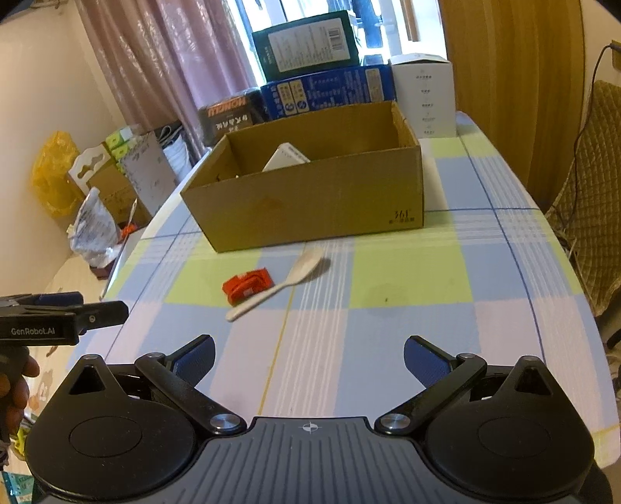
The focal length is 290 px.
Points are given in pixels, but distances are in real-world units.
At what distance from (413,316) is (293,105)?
0.518 m

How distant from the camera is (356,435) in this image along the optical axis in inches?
2.07

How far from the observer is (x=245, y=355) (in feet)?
1.072

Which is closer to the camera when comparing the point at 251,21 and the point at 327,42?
the point at 327,42

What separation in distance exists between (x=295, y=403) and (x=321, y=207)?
0.258 meters

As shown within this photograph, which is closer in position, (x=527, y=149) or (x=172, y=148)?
(x=527, y=149)

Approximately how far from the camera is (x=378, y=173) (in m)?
0.353

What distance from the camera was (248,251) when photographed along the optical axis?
46.6 centimetres

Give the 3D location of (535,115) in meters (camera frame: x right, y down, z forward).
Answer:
(0.708, -0.475, 0.596)

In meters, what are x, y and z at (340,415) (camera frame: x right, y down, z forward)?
(0.032, 0.144, 0.256)

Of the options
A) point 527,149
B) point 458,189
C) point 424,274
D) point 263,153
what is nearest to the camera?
point 424,274

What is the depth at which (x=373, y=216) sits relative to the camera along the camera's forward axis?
401 millimetres

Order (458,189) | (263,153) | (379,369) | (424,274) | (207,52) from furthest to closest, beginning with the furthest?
(207,52)
(263,153)
(458,189)
(424,274)
(379,369)

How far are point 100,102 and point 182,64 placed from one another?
2.627 ft

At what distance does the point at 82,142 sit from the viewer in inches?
53.08

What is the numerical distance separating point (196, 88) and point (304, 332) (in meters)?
1.699

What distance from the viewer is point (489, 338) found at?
0.264 meters

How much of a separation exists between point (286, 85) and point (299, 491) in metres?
0.666

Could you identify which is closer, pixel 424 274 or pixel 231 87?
pixel 424 274

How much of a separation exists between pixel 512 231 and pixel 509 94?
590mm

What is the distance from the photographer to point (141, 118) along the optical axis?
1609mm

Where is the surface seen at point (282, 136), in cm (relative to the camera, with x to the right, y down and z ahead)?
(-5.0, -25.9, 53.0)

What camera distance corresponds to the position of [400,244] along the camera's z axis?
0.395m
